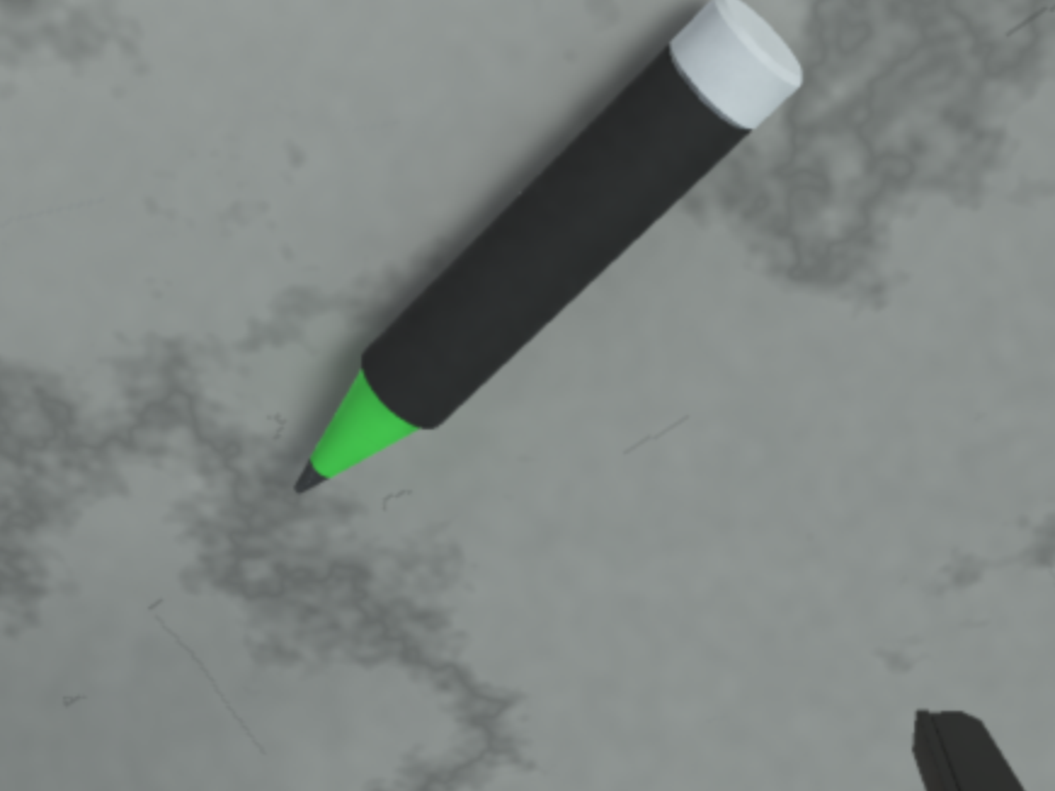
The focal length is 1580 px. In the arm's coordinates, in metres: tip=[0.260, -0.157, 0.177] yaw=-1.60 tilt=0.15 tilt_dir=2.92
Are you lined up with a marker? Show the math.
Marker: pixel (563, 229)
Spot straight below the gripper: (488, 188)
Error right in the image ≈ 0.011 m
Error up in the image ≈ 0.001 m
Image right, in the arm's axes = (cos(yaw), sin(yaw)) = (cos(-1.60), sin(-1.60)) = (-0.029, -1.000)
Image up, in the arm's axes = (-sin(yaw), cos(yaw)) = (1.000, -0.029)
Move = error right · image right + error up · image up = 0.011 · (-0.029, -1.000) + 0.001 · (1.000, -0.029) = (0.001, -0.011) m
New position = tip + move = (0.260, -0.157) + (0.001, -0.011) = (0.261, -0.168) m
Distance to move = √(0.001² + (-0.011)²) = 0.011 m
Lined up (within 0.02 m)? 0.011 < 0.02, so yes
